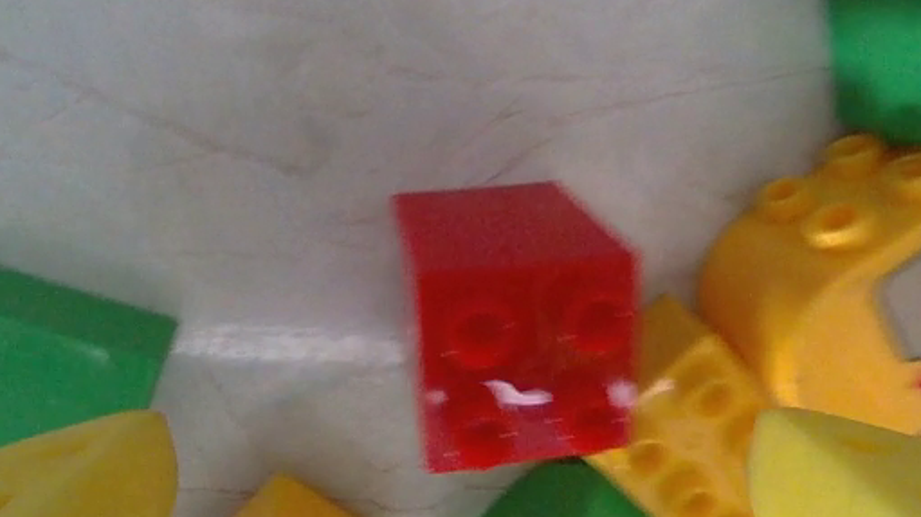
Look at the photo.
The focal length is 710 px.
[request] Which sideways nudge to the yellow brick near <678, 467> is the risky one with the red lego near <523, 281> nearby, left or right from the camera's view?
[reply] left
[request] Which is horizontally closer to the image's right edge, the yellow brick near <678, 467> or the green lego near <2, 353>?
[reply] the yellow brick
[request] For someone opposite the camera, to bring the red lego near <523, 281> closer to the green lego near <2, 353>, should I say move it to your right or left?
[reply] right
